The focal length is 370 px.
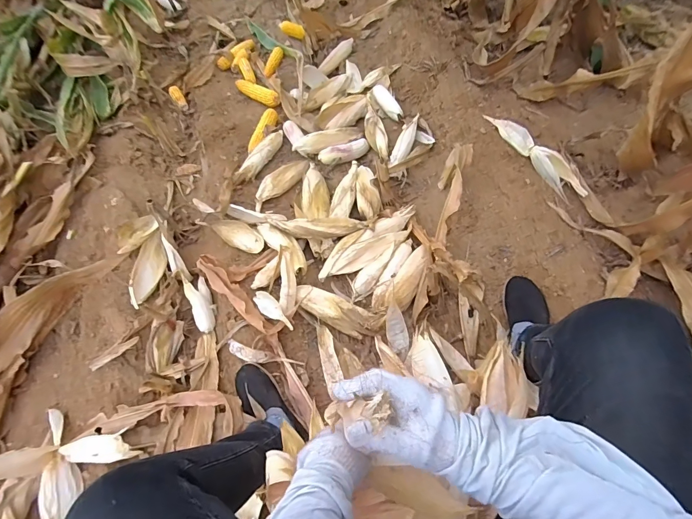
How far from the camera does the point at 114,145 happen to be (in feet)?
4.500

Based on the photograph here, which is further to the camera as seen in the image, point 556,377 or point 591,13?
point 591,13

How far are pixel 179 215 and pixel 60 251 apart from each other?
0.397 m

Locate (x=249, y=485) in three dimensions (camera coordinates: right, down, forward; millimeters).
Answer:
(-152, 354, 585)

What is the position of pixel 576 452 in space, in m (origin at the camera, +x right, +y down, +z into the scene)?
(0.239, 0.200, 0.386)

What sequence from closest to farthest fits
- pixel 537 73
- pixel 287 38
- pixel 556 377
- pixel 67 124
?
pixel 556 377 < pixel 537 73 < pixel 67 124 < pixel 287 38

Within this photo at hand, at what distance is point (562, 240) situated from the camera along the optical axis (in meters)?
0.937

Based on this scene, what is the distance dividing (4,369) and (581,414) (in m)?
1.316

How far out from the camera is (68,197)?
4.107ft

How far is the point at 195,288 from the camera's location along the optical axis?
1.091m

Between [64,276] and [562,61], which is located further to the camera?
[562,61]

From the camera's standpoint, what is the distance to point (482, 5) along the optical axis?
4.730ft

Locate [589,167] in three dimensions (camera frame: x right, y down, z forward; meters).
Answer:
(0.705, -0.265, 1.080)

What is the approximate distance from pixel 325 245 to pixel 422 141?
0.499m

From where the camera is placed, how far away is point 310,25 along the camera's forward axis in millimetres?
1397

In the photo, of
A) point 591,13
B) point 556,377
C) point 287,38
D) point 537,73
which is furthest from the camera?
point 287,38

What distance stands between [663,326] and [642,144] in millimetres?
658

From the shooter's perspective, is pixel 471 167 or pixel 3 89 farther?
pixel 3 89

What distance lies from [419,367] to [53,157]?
1436 mm

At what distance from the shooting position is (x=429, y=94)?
1.298m

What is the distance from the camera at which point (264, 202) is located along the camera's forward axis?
1225 mm

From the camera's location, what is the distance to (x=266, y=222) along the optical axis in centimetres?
111.5

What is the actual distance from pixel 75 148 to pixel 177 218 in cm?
47.0
